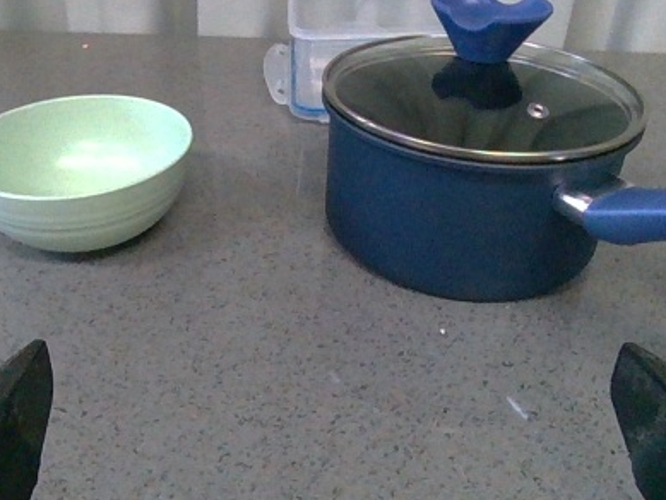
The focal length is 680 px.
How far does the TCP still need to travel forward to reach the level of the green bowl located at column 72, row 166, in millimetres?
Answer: 319
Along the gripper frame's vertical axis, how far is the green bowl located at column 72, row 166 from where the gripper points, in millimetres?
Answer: 129 down
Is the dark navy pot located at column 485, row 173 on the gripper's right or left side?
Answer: right
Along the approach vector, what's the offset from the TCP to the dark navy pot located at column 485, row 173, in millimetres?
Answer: 199
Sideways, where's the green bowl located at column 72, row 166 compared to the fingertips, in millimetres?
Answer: 132 left
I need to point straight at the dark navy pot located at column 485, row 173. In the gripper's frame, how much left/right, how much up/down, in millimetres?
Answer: 92 right, then 72 down
